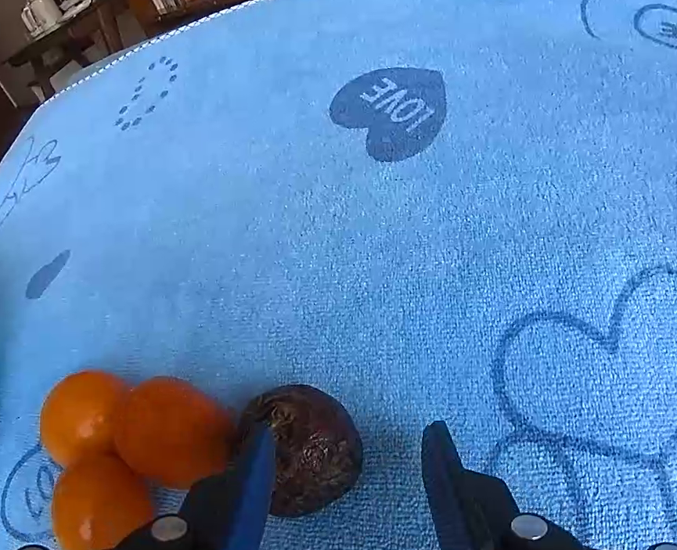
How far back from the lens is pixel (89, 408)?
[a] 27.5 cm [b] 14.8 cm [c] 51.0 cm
[b] 14.8 cm

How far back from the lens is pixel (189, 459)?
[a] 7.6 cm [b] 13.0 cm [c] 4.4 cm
[b] 13.0 cm

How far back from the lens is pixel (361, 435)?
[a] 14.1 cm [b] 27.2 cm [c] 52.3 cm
[a] 14.1 cm

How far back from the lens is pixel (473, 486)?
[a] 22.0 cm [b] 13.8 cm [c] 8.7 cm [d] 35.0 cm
[c] 8.7 cm

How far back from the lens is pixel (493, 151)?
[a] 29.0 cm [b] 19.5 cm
[b] 19.5 cm

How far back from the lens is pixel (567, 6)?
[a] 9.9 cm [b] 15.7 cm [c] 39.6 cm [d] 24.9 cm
[d] 24.9 cm

